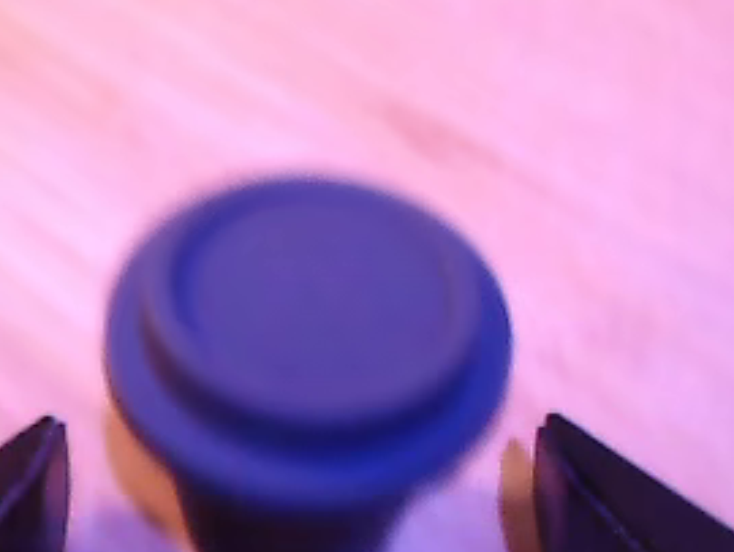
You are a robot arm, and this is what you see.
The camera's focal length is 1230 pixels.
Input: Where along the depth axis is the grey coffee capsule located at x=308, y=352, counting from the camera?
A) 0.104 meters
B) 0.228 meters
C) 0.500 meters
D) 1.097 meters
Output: A) 0.104 meters
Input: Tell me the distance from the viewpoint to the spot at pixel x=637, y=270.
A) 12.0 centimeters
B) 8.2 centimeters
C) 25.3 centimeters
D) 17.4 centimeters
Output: D) 17.4 centimeters
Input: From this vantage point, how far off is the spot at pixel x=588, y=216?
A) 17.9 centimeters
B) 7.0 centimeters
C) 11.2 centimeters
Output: A) 17.9 centimeters
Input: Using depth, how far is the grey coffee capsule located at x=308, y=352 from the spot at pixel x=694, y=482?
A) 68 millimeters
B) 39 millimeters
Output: A) 68 millimeters
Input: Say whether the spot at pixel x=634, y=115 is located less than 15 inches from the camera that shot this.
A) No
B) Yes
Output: B) Yes
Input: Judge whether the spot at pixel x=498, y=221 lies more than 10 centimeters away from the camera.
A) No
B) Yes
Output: B) Yes
